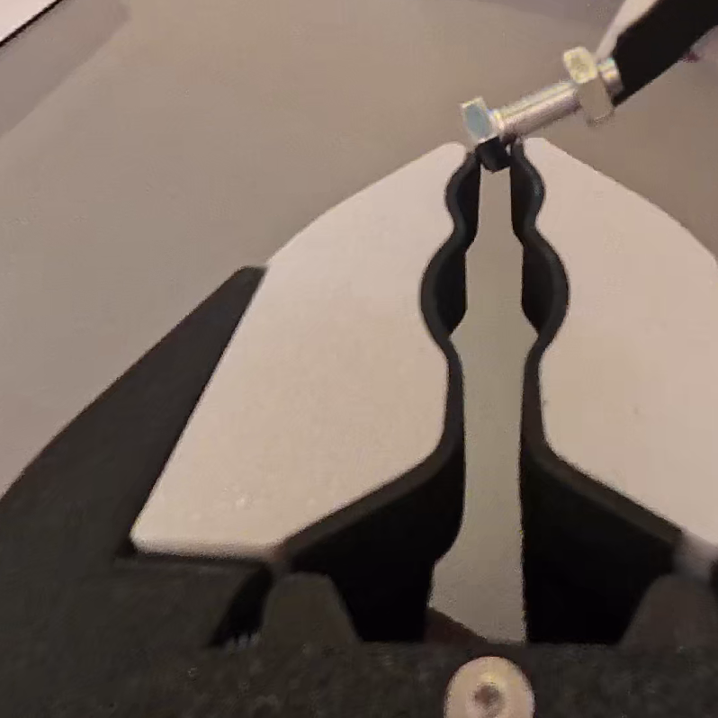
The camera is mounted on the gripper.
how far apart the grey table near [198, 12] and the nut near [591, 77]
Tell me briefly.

roughly 30.1 cm

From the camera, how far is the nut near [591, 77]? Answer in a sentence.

Its depth is about 11.8 cm.

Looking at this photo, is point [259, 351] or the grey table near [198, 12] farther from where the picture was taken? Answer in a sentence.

The grey table near [198, 12] is deeper.

